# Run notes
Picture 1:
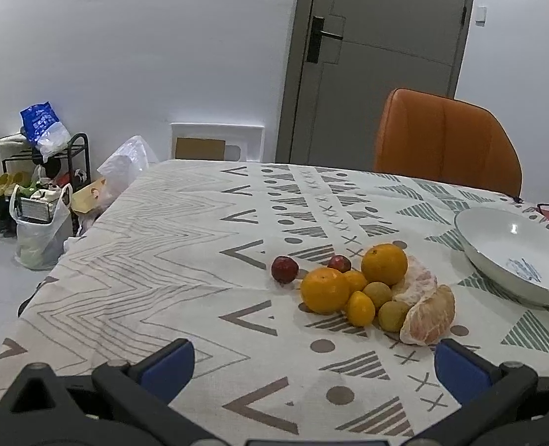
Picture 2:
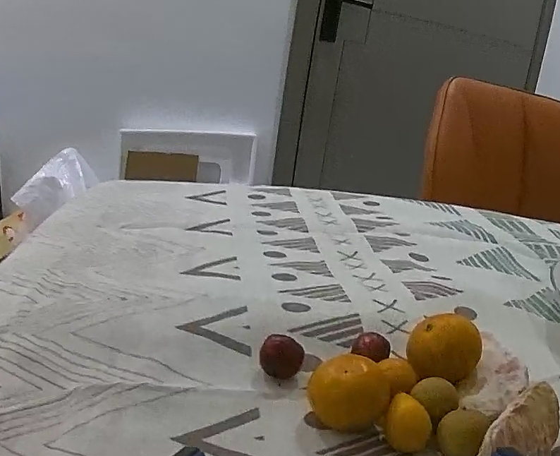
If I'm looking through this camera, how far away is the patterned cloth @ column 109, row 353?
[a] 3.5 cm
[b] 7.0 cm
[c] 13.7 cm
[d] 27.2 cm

d

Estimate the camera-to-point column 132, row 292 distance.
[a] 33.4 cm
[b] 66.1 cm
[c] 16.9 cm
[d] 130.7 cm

a

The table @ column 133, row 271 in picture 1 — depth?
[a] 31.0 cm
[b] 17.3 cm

a

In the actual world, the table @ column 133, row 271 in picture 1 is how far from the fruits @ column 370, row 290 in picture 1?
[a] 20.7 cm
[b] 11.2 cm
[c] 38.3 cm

a

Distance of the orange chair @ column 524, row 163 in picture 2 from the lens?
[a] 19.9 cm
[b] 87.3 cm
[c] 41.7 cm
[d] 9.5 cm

b

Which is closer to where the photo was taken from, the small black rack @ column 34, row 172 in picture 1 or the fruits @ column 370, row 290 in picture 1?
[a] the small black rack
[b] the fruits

b

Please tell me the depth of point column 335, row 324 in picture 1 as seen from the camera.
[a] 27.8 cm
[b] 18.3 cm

a

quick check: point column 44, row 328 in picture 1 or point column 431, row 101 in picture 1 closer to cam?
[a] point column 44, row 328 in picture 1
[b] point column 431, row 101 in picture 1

a

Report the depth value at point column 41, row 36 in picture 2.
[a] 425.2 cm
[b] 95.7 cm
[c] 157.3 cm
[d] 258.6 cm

c

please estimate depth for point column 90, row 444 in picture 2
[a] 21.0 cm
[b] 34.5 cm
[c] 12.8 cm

a

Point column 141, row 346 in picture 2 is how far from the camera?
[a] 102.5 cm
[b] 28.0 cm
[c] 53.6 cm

b

